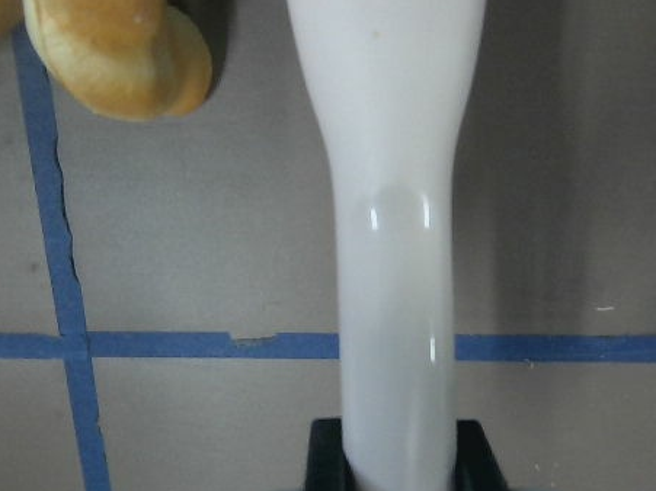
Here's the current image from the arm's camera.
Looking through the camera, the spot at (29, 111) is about 8.3 inches away.
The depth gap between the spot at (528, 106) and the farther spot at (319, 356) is 1.4 inches.
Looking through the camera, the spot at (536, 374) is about 9.0 inches away.
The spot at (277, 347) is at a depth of 9.2 inches.
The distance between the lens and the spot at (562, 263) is 8.4 inches.
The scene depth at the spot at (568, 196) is 8.1 inches.
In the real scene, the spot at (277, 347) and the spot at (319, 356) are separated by 0.6 inches, point to point.
